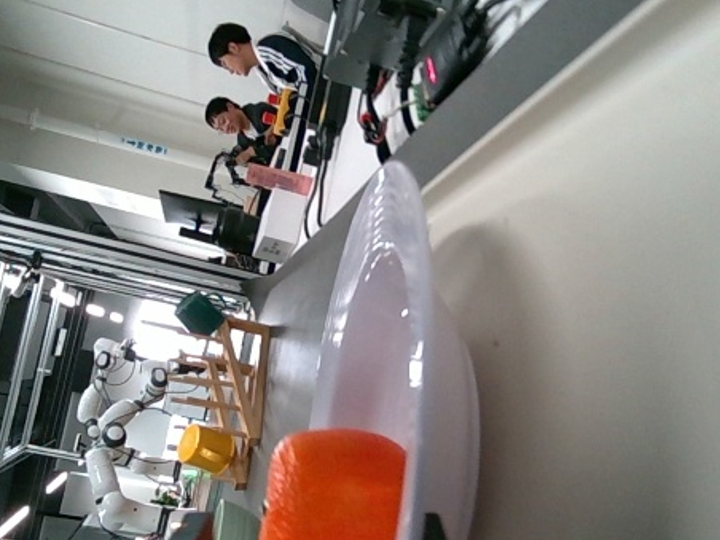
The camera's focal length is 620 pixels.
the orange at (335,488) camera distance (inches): 8.3
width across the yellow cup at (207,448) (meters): 0.087
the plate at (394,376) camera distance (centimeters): 31.2
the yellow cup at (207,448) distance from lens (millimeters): 976
